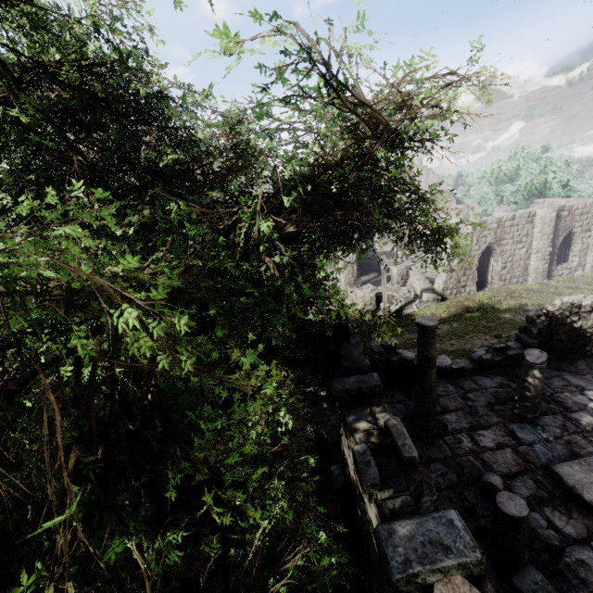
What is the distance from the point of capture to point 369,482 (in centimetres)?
334

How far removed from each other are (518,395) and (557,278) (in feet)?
67.6

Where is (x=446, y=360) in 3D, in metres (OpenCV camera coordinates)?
(6.18, 2.66, 12.24)

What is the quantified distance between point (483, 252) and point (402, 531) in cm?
2680

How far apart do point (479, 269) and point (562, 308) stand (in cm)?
1533

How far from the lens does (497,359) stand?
12039 millimetres

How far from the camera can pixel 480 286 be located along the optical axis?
83.3 feet

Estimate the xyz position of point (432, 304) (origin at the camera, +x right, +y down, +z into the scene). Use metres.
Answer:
(10.10, 0.59, 22.06)

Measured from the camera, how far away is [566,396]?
1020 centimetres

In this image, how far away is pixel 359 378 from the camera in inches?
201

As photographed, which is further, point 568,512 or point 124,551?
point 568,512

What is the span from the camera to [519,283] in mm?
24375

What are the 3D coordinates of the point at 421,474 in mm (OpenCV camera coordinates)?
(1483, 2123, 3529)

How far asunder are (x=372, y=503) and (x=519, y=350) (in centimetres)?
1177

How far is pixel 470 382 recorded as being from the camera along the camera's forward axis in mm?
11594

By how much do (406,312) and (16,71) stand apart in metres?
22.7

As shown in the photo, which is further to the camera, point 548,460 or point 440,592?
point 548,460

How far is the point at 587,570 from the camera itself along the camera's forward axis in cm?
592

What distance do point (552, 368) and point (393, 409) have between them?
22.0 feet

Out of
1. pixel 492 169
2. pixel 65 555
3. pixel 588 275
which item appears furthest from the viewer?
pixel 492 169

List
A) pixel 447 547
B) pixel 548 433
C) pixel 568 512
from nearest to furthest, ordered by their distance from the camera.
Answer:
pixel 447 547 < pixel 568 512 < pixel 548 433

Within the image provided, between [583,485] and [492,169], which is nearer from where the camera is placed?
[583,485]

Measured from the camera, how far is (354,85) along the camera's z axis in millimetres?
2463
